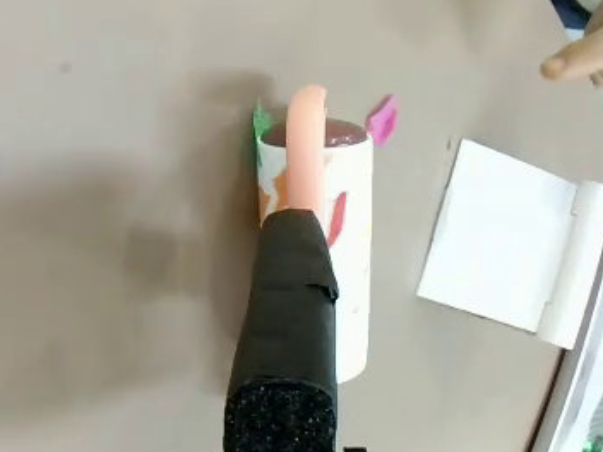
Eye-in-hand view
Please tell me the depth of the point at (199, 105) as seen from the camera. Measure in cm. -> 22.4 centimetres
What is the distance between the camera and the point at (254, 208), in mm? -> 256 millimetres
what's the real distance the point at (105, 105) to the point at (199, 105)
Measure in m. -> 0.040 metres
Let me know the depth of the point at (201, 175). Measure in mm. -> 232 millimetres
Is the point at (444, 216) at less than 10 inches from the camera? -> no
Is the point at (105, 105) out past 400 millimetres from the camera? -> no
